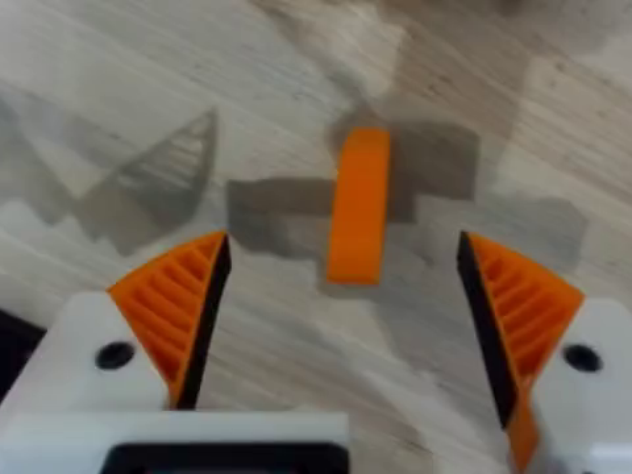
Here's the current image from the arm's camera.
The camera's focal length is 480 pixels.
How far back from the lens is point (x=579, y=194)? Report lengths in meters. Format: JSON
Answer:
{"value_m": 0.237}
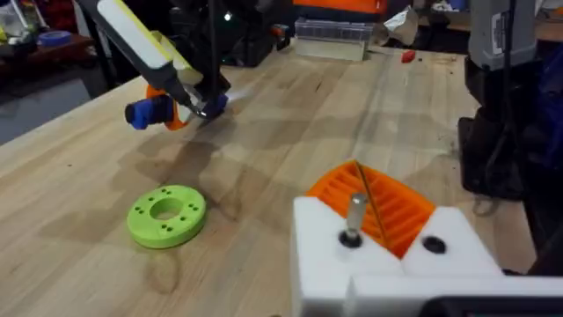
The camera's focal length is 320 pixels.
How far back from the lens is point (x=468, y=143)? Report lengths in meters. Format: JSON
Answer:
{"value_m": 0.470}
